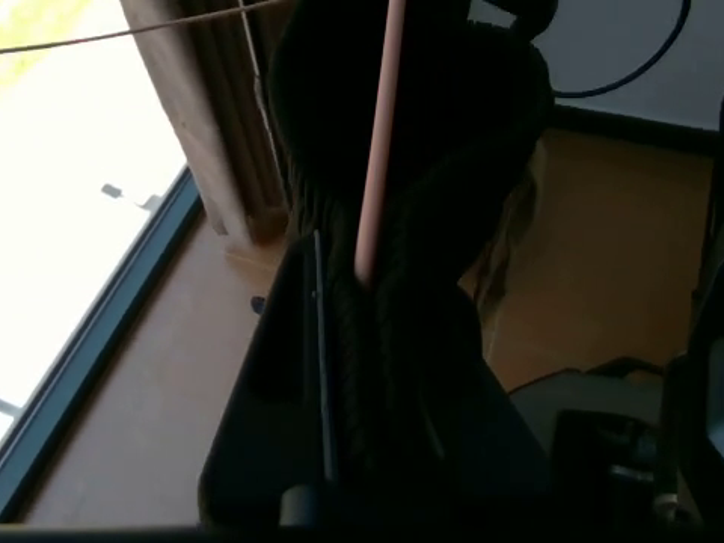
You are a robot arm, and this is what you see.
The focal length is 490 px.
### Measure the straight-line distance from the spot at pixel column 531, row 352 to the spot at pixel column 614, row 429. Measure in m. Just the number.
0.34

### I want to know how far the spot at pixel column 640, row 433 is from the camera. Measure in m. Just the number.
1.01

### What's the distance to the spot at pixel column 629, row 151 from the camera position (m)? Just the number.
1.70

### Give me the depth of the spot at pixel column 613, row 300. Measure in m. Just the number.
1.42

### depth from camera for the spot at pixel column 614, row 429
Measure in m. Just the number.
1.02

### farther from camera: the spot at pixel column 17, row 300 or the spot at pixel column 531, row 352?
spot at pixel column 531, row 352

